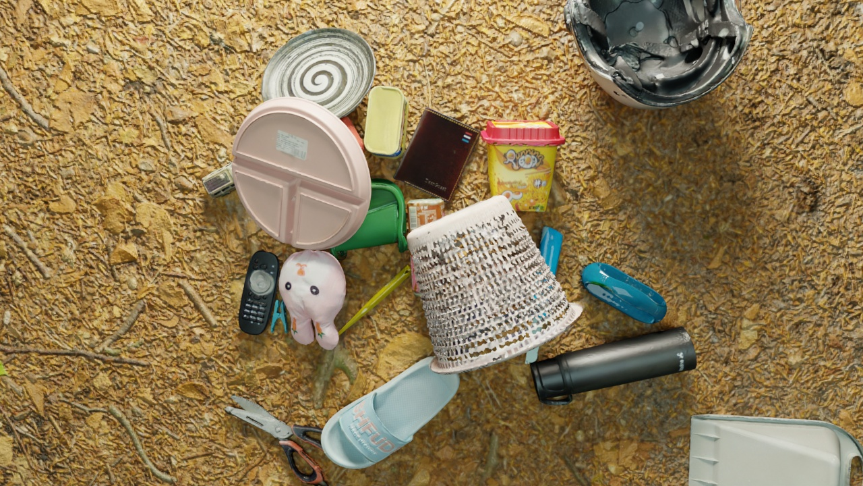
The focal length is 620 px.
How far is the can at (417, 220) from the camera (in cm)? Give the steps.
Edges: (412, 199), (416, 293)
Real size ≈ 14.4 cm
Size in the image = sqrt((416 - 412)^2 + (293 - 199)^2) = 94 px
Distance = focal length * real size / size in the image = 620 * 14.4 / 94 = 95.0 cm
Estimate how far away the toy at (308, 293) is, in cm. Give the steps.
Edges: (323, 250), (323, 348)
Real size ≈ 15.2 cm
Size in the image = 348 - 250 = 98 px
Distance = focal length * real size / size in the image = 620 * 15.2 / 98 = 96.2 cm
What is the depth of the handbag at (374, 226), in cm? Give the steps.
Edges: (396, 184), (335, 256)
Real size ≈ 14.5 cm
Size in the image = sqrt((396 - 335)^2 + (256 - 184)^2) = 94 px
Distance = focal length * real size / size in the image = 620 * 14.5 / 94 = 95.6 cm
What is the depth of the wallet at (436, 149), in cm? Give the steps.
Edges: (454, 119), (422, 190)
Real size ≈ 12.2 cm
Size in the image = sqrt((454 - 422)^2 + (190 - 119)^2) = 78 px
Distance = focal length * real size / size in the image = 620 * 12.2 / 78 = 97.0 cm
